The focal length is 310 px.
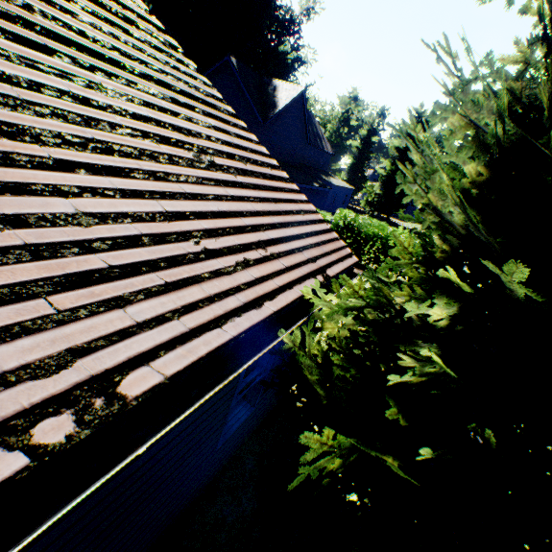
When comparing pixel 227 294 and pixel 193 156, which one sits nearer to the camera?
pixel 227 294

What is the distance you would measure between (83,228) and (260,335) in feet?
5.83

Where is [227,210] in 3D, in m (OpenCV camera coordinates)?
(-0.51, -0.68, 3.24)

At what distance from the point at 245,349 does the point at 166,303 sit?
0.93m

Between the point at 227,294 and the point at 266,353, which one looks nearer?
the point at 227,294

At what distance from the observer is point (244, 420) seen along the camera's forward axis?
4.88 m

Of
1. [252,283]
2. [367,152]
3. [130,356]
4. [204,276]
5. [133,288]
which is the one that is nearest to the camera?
[130,356]

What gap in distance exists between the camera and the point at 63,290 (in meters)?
1.67

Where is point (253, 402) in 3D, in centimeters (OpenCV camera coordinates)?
(-36, 213, 508)

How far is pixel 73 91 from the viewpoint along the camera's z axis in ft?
7.66

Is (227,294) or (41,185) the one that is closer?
(41,185)

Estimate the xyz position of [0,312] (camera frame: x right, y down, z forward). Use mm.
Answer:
(-1259, 170, 1424)

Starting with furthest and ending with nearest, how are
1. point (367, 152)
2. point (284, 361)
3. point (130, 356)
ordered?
point (367, 152), point (284, 361), point (130, 356)

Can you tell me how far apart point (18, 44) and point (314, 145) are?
4029 centimetres

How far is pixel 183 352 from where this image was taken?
2081 mm

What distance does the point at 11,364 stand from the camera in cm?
137

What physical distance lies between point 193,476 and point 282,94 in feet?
110

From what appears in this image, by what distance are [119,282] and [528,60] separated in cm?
355

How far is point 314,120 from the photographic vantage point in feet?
149

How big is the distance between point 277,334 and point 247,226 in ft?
4.05

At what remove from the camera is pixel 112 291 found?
1.89 m

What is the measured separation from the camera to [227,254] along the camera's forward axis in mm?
2919

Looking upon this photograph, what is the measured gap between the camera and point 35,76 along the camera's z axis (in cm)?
213
